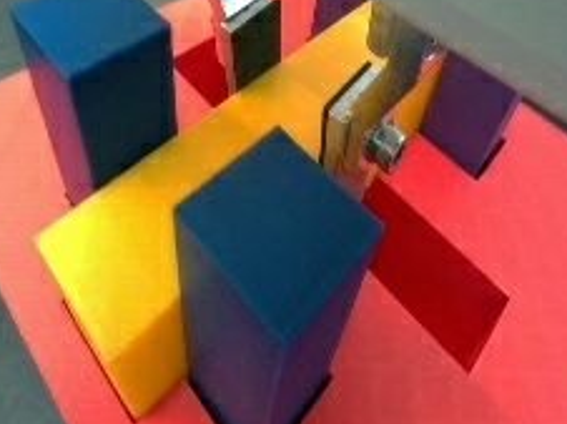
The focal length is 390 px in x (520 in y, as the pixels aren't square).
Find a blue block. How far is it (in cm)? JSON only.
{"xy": [99, 58], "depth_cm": 9.4}
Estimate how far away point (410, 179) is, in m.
0.168
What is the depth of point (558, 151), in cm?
18.8
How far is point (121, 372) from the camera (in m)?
0.089
